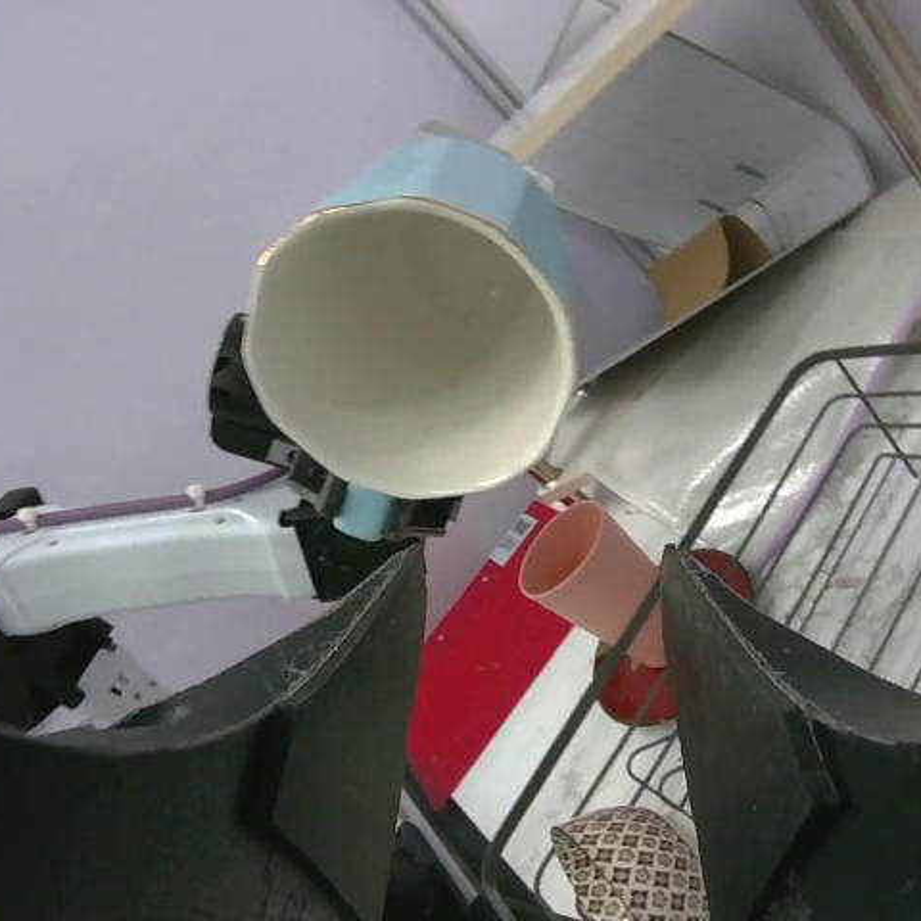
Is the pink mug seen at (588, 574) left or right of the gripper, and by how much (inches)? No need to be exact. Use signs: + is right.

+1

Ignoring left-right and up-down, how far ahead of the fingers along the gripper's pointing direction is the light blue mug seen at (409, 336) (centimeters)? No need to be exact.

8

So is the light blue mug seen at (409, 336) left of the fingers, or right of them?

left

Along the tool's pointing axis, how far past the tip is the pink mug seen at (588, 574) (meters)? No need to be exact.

0.20

